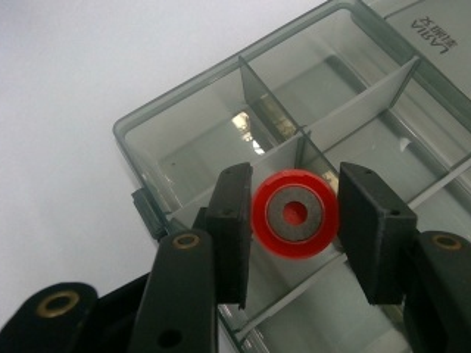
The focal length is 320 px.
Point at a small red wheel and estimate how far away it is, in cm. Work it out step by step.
Pixel: (295, 202)
Endpoints: (295, 169), (295, 258)
Size in the image = 258 - 169 = 89 px
Real size ~ 2.4 cm
Distance from the camera = focal length * real size / size in the image = 320 * 2.4 / 89 = 8.6 cm
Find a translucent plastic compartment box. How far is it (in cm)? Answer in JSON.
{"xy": [327, 97], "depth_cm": 18.1}
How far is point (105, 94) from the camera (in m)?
0.188
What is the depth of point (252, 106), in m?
0.171
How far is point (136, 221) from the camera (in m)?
0.161
